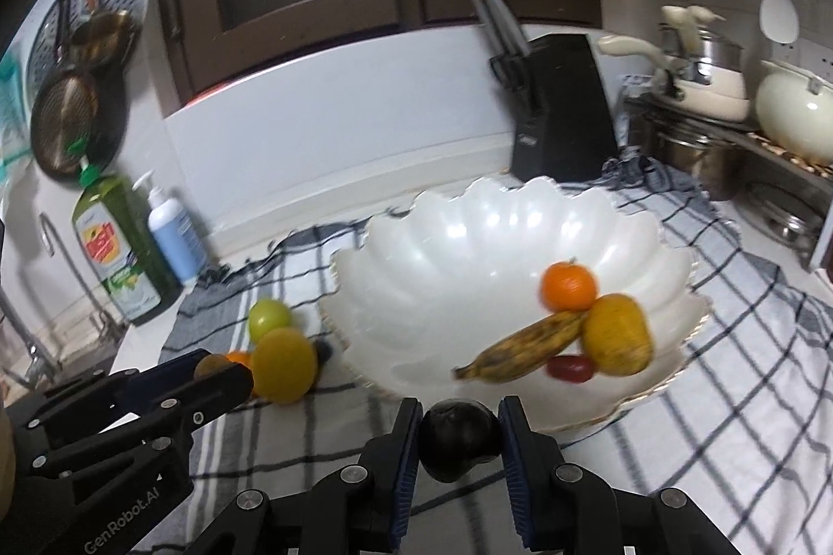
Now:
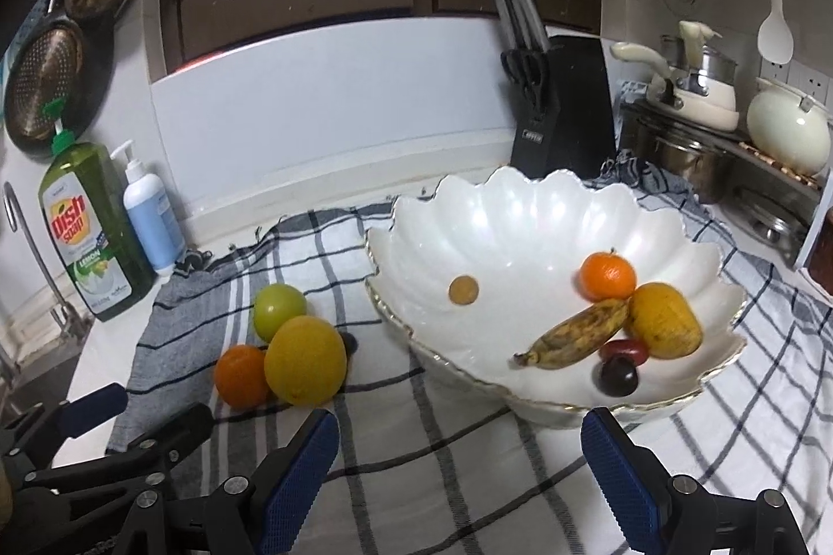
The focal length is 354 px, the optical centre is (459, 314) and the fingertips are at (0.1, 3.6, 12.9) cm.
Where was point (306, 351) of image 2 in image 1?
[277, 358]
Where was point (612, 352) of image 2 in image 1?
[558, 367]
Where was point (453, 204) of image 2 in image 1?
[426, 219]
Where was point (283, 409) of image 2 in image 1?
[266, 405]
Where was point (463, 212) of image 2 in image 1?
[437, 226]
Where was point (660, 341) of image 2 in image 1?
[604, 358]
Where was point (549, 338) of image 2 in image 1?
[490, 353]
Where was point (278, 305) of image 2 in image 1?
[268, 317]
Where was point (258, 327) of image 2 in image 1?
[252, 335]
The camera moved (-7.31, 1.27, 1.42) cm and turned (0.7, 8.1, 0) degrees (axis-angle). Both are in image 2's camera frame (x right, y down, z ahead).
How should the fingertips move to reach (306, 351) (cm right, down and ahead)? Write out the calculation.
In image 1: (277, 358)
Lens distortion: too large to triangulate
Depth ~ 19.7 cm
Right of the camera ~ -9.2 cm
Down from the camera ~ 2.2 cm
From the fingertips = (right, down, depth) - fingertips = (-9.2, 2.2, 19.7) - (0.1, 3.6, 12.9) = (-9.3, -1.4, 6.8) cm
Between the fingers? no
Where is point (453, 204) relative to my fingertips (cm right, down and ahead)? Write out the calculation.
In image 1: (426, 219)
Lens distortion: small
With the camera's turn undone = (426, 219) rotated by (-0.7, -8.1, 0) degrees = (375, 221)
Disparity in x = 375 - 453 = -78 px
Pixels from centre = 375 - 459 = -84 px
Depth = (focal length * move right - pixels from centre * move ahead) / disparity = (354 * (-7.31) - (-84) * 1.42) / (-78) = (-2587.74 - (-119.28)) / (-78) = -2468.46 / (-78) = 31.6 cm
Right of the camera ~ -0.5 cm
Down from the camera ~ -10.2 cm
From the fingertips = (right, down, depth) - fingertips = (-0.5, -10.2, 31.6) - (0.1, 3.6, 12.9) = (-0.6, -13.8, 18.7) cm
Between the fingers? no
